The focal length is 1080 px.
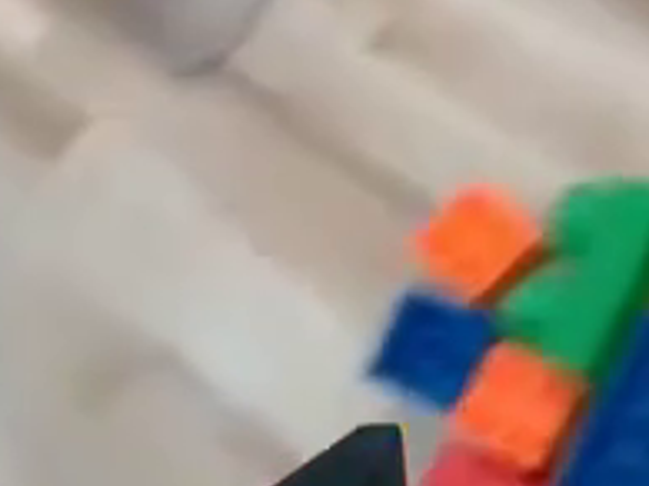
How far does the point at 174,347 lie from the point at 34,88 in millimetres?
145

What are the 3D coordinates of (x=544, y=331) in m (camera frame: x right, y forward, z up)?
(0.067, 0.324, -0.027)

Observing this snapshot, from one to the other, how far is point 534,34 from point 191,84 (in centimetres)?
14.2

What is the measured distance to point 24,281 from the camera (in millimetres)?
456

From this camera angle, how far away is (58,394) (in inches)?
16.90

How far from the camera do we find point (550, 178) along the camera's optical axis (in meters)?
0.371

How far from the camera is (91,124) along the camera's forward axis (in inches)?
18.60

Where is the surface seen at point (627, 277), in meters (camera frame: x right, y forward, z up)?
(0.090, 0.311, -0.010)

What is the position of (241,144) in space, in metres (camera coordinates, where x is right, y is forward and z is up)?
(-0.029, 0.435, 0.037)

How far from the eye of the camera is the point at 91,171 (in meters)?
0.463

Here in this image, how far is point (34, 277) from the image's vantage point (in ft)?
1.494

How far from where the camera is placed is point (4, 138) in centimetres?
49.0

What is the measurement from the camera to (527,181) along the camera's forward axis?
0.375m

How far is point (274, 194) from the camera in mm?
420

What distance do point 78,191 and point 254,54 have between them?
8.9 cm
